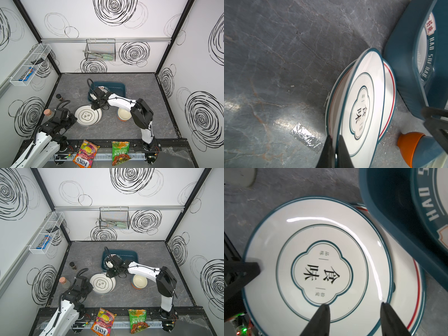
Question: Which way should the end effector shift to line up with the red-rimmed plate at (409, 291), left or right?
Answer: Right

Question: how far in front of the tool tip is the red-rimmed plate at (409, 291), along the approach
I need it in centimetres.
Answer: Approximately 4.2 centimetres

